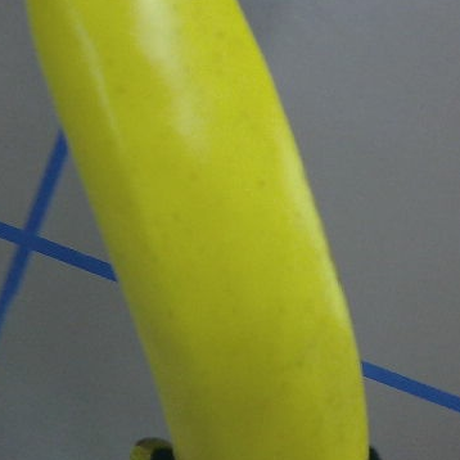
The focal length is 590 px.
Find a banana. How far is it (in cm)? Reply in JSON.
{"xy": [165, 97], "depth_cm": 10.1}
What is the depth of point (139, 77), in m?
0.101
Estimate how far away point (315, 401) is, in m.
0.108
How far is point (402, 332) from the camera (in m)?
0.405
